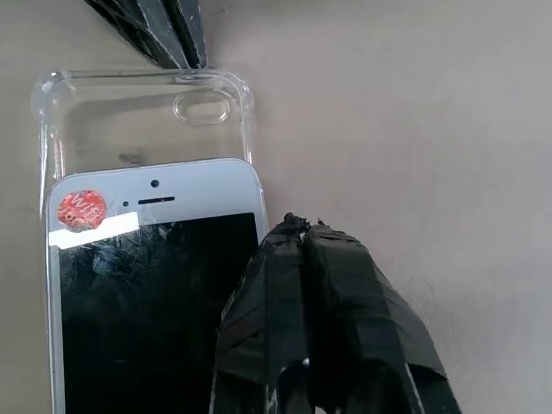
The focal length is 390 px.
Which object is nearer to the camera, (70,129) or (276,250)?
(276,250)

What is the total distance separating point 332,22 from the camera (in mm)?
120

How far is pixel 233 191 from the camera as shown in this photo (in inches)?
3.93

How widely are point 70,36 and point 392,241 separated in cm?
10.8

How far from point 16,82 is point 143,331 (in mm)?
78

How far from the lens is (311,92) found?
0.374 ft

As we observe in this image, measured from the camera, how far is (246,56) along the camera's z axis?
0.112 metres

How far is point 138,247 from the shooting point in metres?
0.095

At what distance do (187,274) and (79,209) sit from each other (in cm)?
3.1

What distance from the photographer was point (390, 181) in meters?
0.112

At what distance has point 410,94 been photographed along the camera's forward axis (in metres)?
0.119

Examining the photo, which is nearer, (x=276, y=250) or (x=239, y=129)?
(x=276, y=250)

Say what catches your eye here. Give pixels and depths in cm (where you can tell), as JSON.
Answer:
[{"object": "white smartphone", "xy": [149, 298], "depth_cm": 9.3}, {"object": "clear plastic phone case", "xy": [138, 120]}]

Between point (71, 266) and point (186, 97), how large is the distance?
0.054 metres

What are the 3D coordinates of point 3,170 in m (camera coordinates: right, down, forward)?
(-0.074, -0.010, 0.102)

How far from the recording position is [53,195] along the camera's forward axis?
0.093 metres

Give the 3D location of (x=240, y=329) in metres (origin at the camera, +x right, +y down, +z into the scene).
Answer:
(-0.006, 0.019, 0.061)
